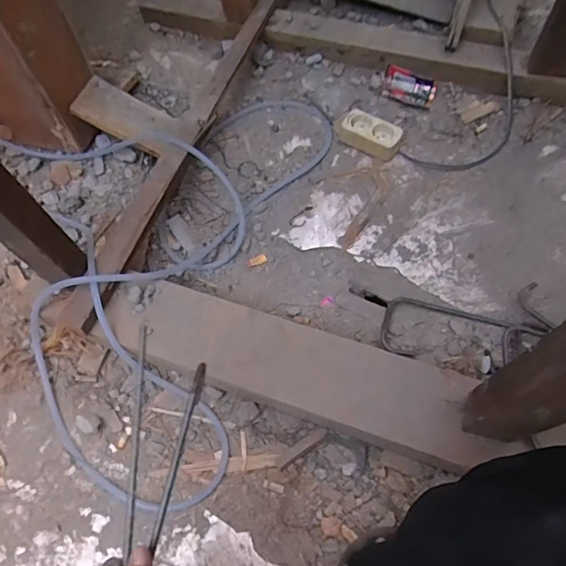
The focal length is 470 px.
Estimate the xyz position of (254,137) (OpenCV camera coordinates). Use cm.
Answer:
(-5.6, -28.2, 90.8)

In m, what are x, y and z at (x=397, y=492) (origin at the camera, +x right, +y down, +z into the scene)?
(0.150, 0.276, 0.613)

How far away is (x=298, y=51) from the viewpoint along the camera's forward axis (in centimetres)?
99.3

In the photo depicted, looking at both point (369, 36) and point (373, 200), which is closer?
point (373, 200)

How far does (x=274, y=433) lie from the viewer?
2.194 feet

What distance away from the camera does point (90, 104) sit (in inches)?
34.18

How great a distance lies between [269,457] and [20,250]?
17.11 inches

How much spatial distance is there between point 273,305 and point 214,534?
13.34 inches

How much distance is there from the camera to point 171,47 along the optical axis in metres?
1.03

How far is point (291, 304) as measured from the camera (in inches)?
29.71

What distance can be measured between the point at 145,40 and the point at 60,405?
80.5 cm

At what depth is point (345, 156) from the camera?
87.3cm

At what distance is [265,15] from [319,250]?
0.51 meters

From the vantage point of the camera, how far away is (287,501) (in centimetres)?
62.6

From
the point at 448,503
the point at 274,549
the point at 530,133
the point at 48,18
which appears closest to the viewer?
the point at 448,503

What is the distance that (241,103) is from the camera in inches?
37.13

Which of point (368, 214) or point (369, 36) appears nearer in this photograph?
point (368, 214)

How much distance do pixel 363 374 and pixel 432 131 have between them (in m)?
0.51

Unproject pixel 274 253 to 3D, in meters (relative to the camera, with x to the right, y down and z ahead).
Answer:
(-0.014, -0.051, 0.799)

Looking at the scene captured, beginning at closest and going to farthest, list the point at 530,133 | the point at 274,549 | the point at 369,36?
the point at 274,549, the point at 530,133, the point at 369,36

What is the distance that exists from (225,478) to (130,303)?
0.29 metres

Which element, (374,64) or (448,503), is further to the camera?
(374,64)

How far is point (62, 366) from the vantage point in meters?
0.72
